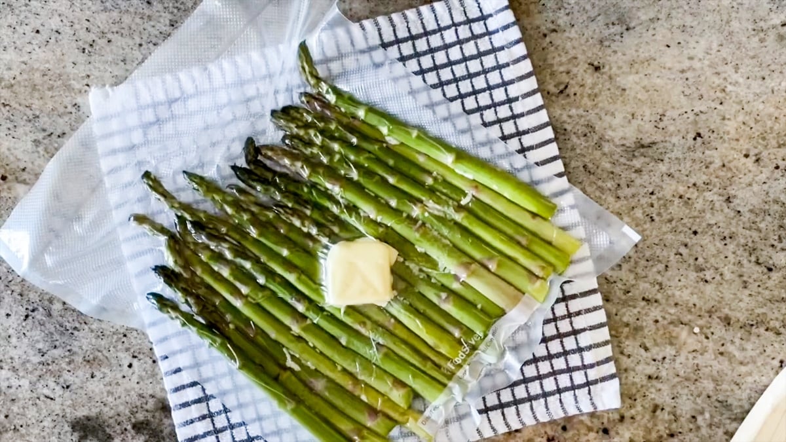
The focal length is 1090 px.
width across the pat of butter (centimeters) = 3.6
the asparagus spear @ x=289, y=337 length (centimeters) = 19.0
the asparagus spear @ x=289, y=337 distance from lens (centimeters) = 56.1
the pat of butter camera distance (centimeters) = 54.9
